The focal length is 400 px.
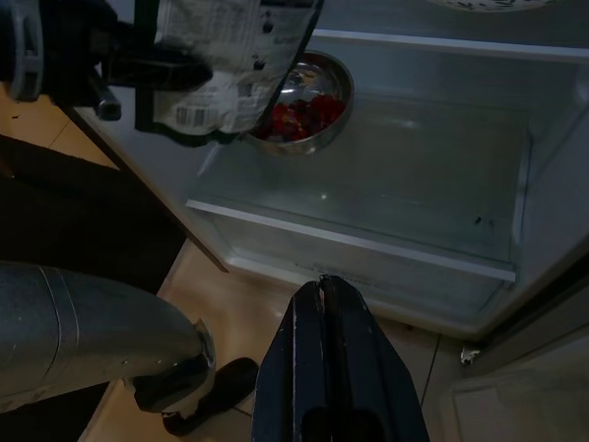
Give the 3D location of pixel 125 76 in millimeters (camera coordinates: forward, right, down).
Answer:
(244, -106, -91)

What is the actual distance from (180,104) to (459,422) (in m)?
0.581

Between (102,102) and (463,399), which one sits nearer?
(102,102)

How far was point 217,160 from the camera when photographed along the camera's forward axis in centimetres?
57.1

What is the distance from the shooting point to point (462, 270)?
1.471 feet

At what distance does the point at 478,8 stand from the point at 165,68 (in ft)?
0.726

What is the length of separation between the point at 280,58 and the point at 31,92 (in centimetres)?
16.1

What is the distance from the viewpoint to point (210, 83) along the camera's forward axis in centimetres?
28.3

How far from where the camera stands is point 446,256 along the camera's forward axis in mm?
449

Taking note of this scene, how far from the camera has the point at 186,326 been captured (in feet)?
1.500

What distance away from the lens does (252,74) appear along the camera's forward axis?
289 millimetres

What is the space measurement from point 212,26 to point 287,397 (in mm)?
246

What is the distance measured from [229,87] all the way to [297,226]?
242 mm

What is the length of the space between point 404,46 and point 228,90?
0.177m

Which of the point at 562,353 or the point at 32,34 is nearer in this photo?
the point at 32,34

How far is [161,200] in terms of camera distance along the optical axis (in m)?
0.542

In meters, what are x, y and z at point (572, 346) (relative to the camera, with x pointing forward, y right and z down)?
(0.304, 0.213, 0.096)

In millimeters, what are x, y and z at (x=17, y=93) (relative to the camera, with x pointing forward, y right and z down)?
(220, -158, -73)

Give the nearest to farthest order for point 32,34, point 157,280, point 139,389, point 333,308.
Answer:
point 333,308 < point 32,34 < point 139,389 < point 157,280

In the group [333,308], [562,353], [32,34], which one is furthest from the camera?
[562,353]

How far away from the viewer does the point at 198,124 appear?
305mm

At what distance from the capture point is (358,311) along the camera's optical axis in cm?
8.4
